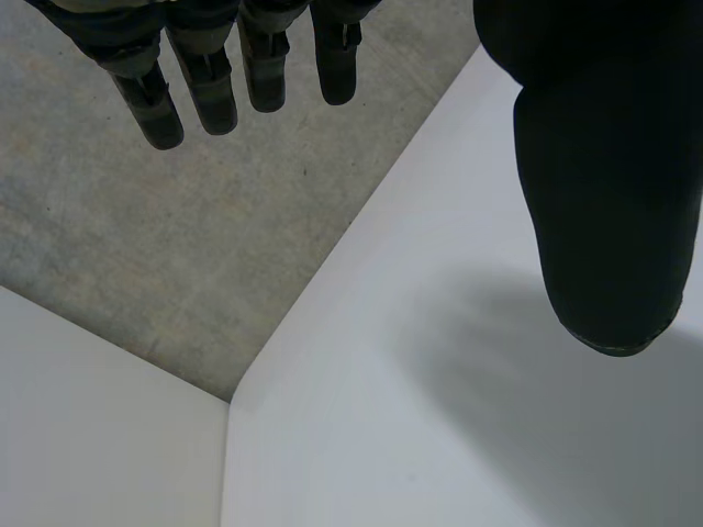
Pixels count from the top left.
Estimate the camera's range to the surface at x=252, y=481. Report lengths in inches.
I'd say 17.1 in.
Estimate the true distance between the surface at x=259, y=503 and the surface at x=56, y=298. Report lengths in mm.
That's roughly 413 mm.
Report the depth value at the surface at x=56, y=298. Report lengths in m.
Depth: 0.588 m.
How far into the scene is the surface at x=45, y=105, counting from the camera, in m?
The camera is 0.535 m from the surface at x=45, y=105.
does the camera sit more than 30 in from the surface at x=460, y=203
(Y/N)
N
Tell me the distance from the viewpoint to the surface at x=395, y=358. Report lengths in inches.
The surface at x=395, y=358 sits about 13.9 in away.
